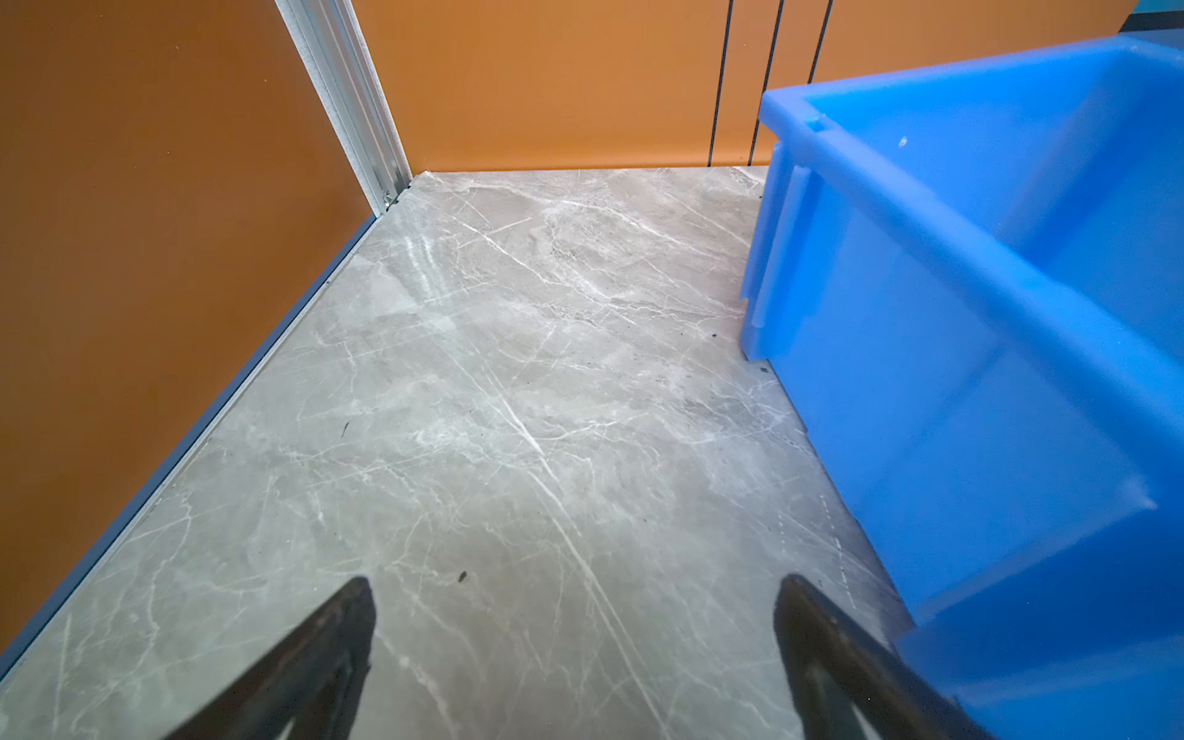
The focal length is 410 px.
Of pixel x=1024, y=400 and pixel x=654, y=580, pixel x=654, y=580 is lower.
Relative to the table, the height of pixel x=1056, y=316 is 11.2 cm.
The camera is 17.6 cm above the table.
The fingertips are 7.3 cm off the table.
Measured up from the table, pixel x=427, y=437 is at 0.0 cm.
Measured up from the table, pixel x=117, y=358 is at 2.1 cm.
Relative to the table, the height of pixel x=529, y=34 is 9.3 cm.
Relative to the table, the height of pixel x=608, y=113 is 3.1 cm.
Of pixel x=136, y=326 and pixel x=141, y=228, pixel x=136, y=326 is lower.
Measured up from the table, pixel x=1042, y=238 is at 4.5 cm.
